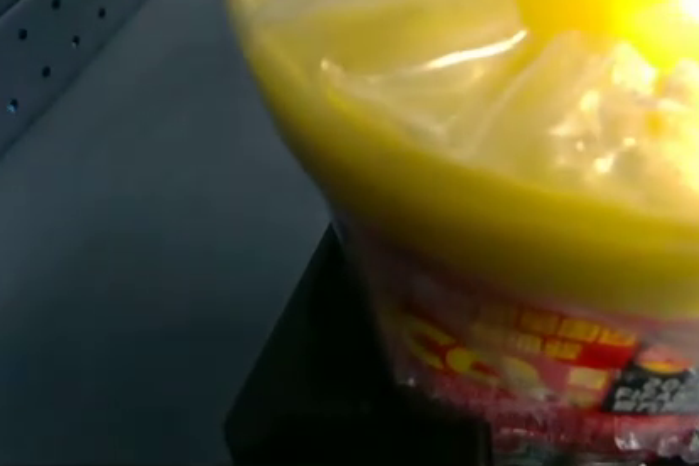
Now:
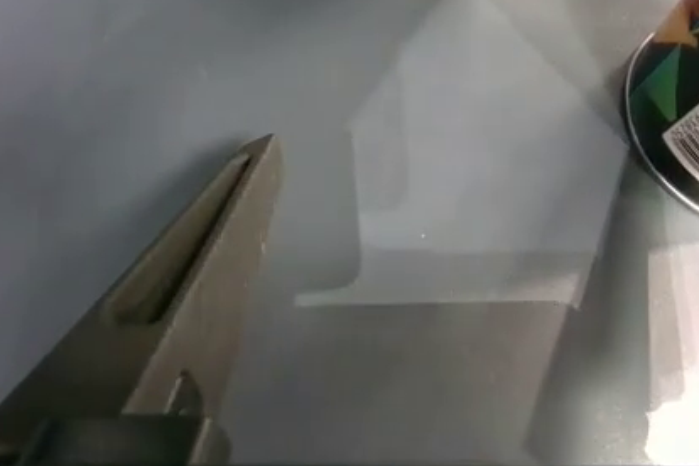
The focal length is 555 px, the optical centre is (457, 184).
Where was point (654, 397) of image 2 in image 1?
out of view
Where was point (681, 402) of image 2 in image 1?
out of view
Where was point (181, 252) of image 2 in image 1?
on the gripper
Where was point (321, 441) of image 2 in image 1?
out of view
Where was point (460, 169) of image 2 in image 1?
out of view
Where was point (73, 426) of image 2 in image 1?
on the gripper
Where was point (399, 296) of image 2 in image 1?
out of view
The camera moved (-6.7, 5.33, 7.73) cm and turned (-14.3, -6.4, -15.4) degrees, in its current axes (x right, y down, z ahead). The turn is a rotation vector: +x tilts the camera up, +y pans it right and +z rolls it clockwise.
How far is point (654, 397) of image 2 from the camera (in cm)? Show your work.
Same point in image 1: out of view, so can't triangulate
Depth by eye ≈ 12.9 cm
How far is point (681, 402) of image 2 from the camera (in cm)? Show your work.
Same point in image 1: out of view, so can't triangulate
Depth by eye ≈ 12.9 cm
